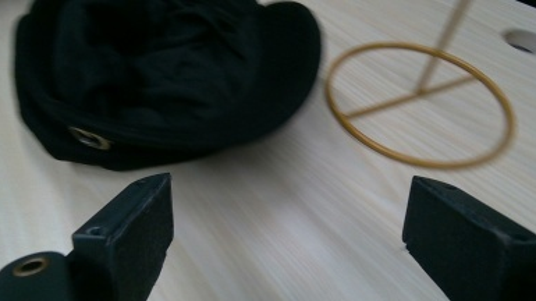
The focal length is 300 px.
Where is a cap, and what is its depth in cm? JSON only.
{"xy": [159, 77], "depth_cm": 24.5}
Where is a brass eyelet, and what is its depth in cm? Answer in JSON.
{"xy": [89, 138], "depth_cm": 19.7}
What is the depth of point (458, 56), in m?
0.31
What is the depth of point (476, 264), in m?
0.07
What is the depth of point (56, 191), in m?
0.21
